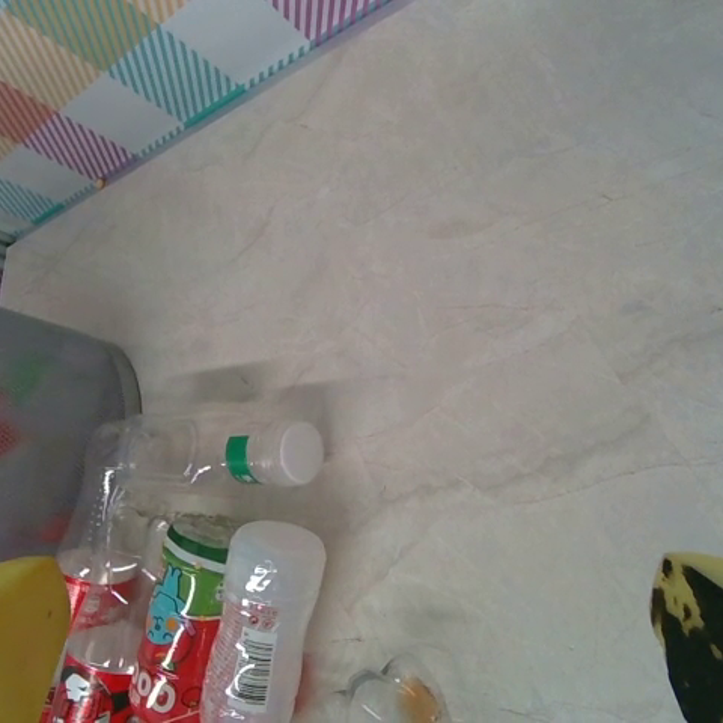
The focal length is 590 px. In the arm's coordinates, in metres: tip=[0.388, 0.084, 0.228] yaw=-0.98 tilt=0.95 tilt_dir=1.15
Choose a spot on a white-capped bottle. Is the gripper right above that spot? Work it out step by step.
White-capped bottle: pixel (276, 558)
Where the gripper would land: (652, 559)
Offset right in the picture ≈ -0.189 m
Offset up in the picture ≈ 0.002 m
Picture right, in the arm's axes = (cos(yaw), sin(yaw)) = (cos(-0.98), sin(-0.98)) = (0.557, -0.830)
Picture up, in the arm's axes = (-sin(yaw), cos(yaw)) = (0.830, 0.557)
Move = offset right × picture right + offset up × picture up = -0.189 × (0.557, -0.830) + 0.002 × (0.830, 0.557) = (-0.104, 0.158) m
New position = tip + move = (0.388, 0.084) + (-0.104, 0.158) = (0.284, 0.242) m
Distance to move = √((-0.104)² + 0.158²) = 0.189 m
Lined up (within 0.02 m)? 0.189 ≥ 0.02, so no
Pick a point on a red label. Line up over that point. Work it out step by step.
Red label: pixel (89, 693)
Where the gripper would land: (652, 559)
Offset right in the picture ≈ -0.340 m
Offset up in the picture ≈ -0.083 m
Picture right, in the arm's axes = (cos(yaw), sin(yaw)) = (cos(-0.98), sin(-0.98)) = (0.557, -0.830)
Picture up, in the arm's axes = (-sin(yaw), cos(yaw)) = (0.830, 0.557)
Move = offset right × picture right + offset up × picture up = -0.340 × (0.557, -0.830) + (-0.083) × (0.830, 0.557) = (-0.258, 0.236) m
New position = tip + move = (0.388, 0.084) + (-0.258, 0.236) = (0.130, 0.320) m
Distance to move = √((-0.258)² + 0.236²) = 0.350 m
Lined up to begin with (within 0.02 m)? 0.350 ≥ 0.02, so no
